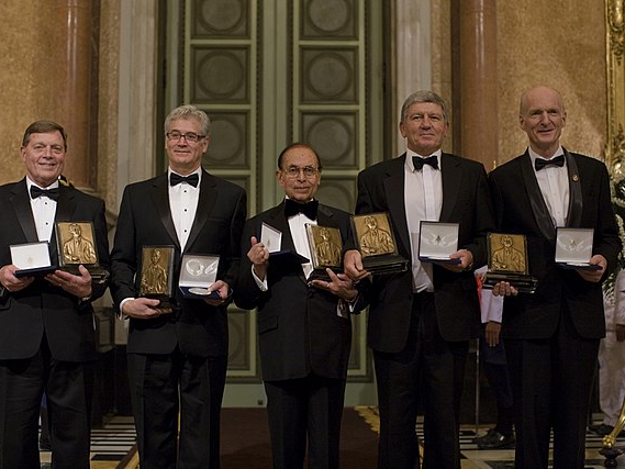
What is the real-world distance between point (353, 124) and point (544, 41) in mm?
1896

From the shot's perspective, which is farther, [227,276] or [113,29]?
[113,29]

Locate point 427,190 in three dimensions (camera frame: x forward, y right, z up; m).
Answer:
(4.06, 0.53, 0.20)

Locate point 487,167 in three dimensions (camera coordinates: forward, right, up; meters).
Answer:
(7.62, 1.49, 0.57)

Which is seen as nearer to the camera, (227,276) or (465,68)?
(227,276)

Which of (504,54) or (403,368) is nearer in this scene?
(403,368)

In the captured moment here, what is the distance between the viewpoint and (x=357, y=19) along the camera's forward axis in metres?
8.51

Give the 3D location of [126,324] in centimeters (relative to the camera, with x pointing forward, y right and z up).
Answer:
(771, -161, -78)

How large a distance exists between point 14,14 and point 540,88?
5409 mm

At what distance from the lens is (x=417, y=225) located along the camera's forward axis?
158 inches

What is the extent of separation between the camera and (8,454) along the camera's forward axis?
12.5 ft

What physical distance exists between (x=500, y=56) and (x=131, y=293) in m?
5.17

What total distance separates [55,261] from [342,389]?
138 centimetres

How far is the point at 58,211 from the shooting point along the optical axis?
155 inches

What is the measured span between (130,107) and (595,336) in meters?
5.20

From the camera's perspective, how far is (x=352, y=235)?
398cm

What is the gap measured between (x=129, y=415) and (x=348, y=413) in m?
1.92

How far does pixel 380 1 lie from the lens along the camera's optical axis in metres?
8.53

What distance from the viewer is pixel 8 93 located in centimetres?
784

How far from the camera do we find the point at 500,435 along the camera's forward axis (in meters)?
6.29

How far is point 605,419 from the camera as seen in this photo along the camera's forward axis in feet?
22.8
